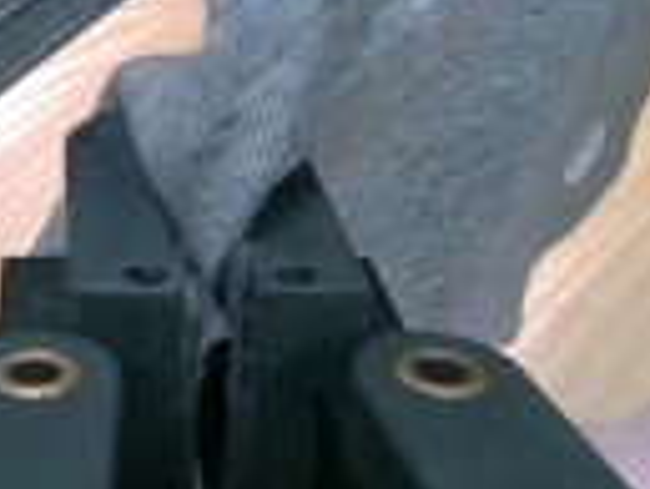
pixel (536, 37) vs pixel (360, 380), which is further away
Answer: pixel (536, 37)
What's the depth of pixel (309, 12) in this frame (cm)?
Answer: 9 centimetres
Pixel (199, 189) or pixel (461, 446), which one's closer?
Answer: pixel (461, 446)
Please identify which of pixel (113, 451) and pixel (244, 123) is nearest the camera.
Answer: pixel (113, 451)
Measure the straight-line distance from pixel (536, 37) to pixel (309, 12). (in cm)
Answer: 6 centimetres
